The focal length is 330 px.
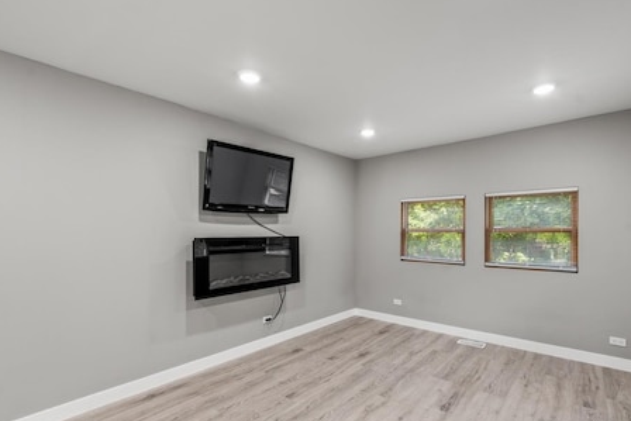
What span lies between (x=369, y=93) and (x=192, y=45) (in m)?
1.44

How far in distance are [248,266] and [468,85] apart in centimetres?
277

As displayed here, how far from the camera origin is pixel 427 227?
4.72 metres

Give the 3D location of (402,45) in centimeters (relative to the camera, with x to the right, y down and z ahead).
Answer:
(57, -105, 221)

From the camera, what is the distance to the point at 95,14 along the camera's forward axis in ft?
6.60

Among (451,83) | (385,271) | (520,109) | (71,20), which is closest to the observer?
(71,20)

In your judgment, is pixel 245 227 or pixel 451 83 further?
pixel 245 227

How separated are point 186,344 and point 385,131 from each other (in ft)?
10.3

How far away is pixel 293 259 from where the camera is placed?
13.7ft

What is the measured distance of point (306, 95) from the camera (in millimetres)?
3012

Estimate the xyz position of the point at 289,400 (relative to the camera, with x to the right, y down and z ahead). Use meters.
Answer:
(-0.21, 1.58, 2.63)

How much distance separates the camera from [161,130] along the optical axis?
10.4 ft

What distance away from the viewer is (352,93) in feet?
9.73

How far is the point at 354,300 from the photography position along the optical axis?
5307 mm

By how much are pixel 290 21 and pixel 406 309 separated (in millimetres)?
4000

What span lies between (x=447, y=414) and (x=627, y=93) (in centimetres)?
312

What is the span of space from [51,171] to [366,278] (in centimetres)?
408

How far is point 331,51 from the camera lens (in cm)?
231

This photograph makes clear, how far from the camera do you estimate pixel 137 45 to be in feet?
7.56

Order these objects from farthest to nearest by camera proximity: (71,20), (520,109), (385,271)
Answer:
1. (385,271)
2. (520,109)
3. (71,20)

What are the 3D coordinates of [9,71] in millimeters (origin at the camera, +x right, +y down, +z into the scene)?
(-2068, -927, 2436)

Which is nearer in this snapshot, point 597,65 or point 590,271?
point 597,65

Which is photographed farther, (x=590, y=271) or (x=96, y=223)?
(x=590, y=271)
